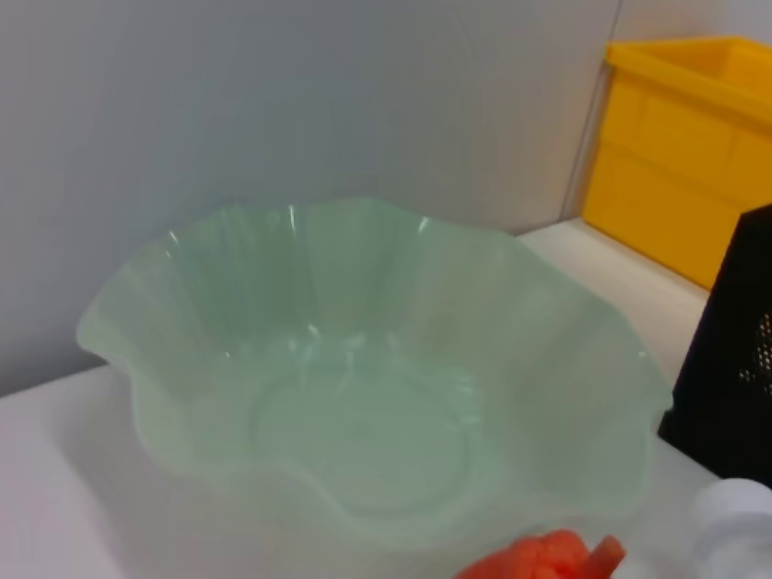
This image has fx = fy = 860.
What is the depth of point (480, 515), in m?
0.32
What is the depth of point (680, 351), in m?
0.45
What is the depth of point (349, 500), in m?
0.32
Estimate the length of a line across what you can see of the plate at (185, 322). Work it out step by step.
Real size ≈ 21.1 cm
Opposite edges: (120, 272), (644, 460)
Size in pixels = sqrt((644 - 120)^2 + (460 - 272)^2) = 557 px
